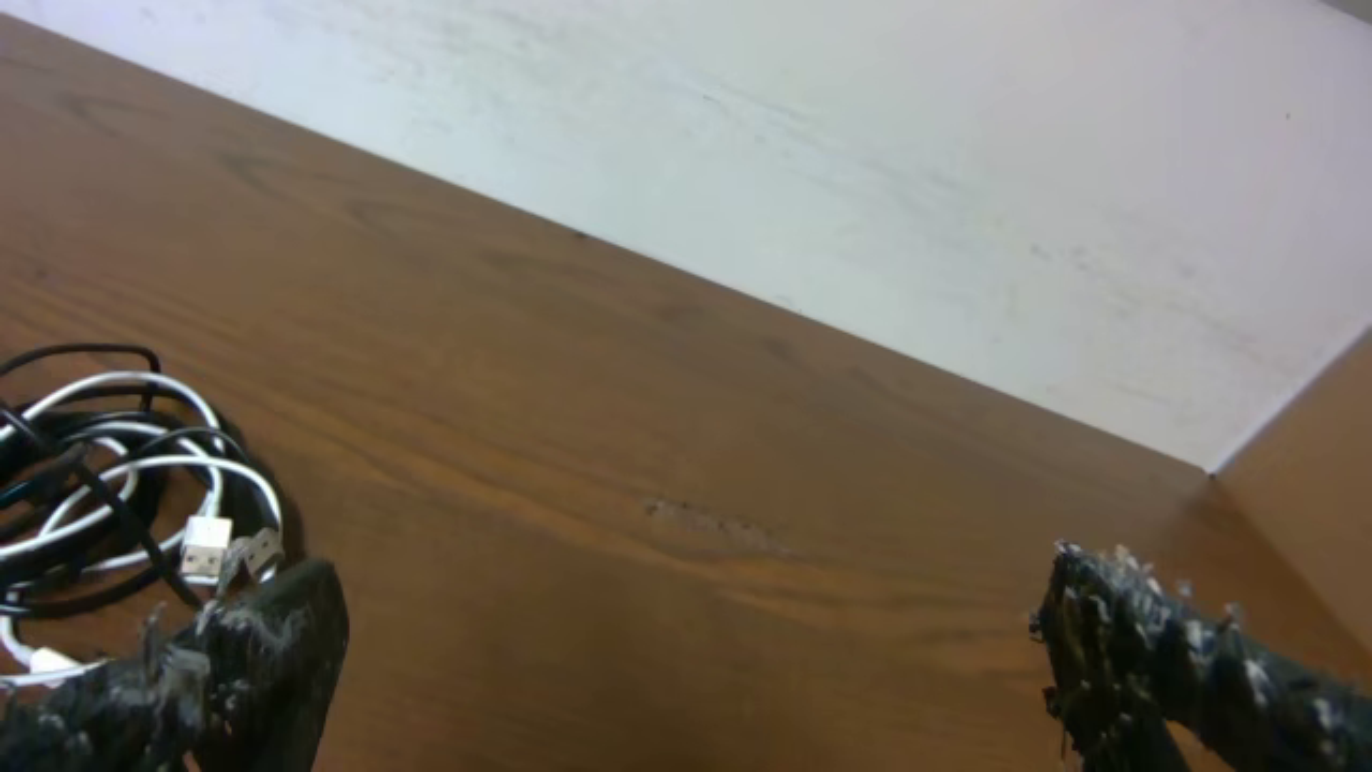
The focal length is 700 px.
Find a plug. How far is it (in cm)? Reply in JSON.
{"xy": [206, 528], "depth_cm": 23.0}
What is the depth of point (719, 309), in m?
0.569
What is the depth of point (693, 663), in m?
0.284
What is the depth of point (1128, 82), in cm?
50.3
